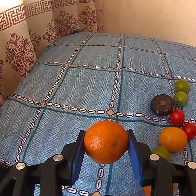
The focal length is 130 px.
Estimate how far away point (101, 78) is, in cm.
27.9
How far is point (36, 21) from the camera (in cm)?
34.6
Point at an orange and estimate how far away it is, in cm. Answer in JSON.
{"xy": [106, 141], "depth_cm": 9.3}
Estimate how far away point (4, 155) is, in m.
0.15
